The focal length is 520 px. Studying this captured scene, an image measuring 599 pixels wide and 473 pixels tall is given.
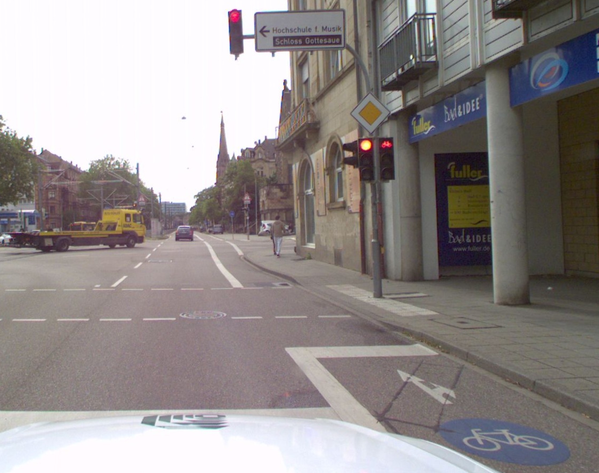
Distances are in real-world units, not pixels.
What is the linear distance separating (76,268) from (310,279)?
9145 millimetres

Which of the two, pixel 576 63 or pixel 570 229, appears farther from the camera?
pixel 570 229

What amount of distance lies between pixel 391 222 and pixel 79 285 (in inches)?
306

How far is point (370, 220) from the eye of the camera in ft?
45.6

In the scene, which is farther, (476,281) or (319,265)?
(319,265)

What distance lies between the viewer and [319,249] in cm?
1885

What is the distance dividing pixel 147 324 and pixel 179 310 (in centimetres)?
130

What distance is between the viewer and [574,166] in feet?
44.4

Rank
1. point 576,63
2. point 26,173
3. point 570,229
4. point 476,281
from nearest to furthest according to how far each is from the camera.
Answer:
point 576,63
point 476,281
point 570,229
point 26,173

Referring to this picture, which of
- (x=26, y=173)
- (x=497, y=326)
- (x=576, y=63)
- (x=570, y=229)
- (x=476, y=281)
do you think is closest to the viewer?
(x=497, y=326)

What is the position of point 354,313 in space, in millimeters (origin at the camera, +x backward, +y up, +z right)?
(-8747, -1215, 761)

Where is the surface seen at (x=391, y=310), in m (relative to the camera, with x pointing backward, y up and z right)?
(-9.03, -1.19, 1.36)

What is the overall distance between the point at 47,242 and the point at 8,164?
4869cm

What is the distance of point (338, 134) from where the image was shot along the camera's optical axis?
1611cm

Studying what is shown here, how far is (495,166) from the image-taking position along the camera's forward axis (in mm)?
9481

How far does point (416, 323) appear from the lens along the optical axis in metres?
7.67

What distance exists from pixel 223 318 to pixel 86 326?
2.12m

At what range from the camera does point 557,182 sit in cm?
1388

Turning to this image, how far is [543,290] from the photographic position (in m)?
10.9

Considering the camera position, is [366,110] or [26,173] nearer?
[366,110]

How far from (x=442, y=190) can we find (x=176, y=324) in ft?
26.5

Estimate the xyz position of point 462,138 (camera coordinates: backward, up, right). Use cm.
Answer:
(-1341, 230, 362)

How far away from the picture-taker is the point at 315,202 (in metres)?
19.2
